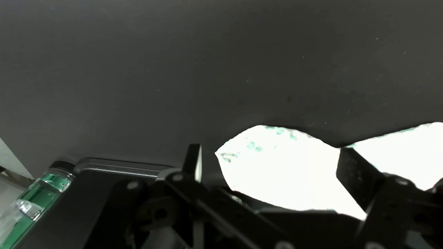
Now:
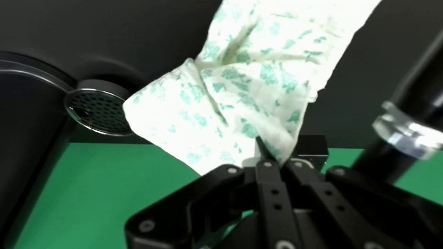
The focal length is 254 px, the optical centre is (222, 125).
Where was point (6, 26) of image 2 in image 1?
[180, 155]
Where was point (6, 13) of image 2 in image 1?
[185, 149]
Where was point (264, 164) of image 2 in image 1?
on the gripper
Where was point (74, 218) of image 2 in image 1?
out of view
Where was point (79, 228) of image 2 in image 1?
out of view
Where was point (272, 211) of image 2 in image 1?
on the gripper
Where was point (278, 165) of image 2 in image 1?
on the gripper
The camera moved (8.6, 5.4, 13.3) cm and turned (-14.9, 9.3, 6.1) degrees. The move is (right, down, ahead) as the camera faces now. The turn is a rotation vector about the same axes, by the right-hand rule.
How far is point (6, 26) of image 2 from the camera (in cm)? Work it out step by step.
In image 1: (180, 155)
Lens distortion: small
Corrected for the turn = (180, 155) rotated by (14.9, -9.3, -6.1) degrees = (136, 95)
Disparity in x = 136 − 6 = 130 px
Pixels from centre = 136 − 222 = -86 px
Depth = (focal length × move right − pixels from centre × move ahead) ÷ disparity = (254 × 8.6 − (-86) × 13.3) ÷ 130 = (2184.4 − (-1143.8)) ÷ 130 = 3328.2 ÷ 130 = 25.6 cm
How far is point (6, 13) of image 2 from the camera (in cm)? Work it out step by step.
In image 1: (185, 149)
Lens distortion: small
Corrected for the turn = (185, 149) rotated by (14.9, -9.3, -6.1) degrees = (140, 88)
Disparity in x = 140 − 6 = 134 px
Pixels from centre = 140 − 222 = -82 px
Depth = (focal length × move right − pixels from centre × move ahead) ÷ disparity = (254 × 8.6 − (-82) × 13.3) ÷ 134 = (2184.4 − (-1090.6)) ÷ 134 = 3275 ÷ 134 = 24.4 cm
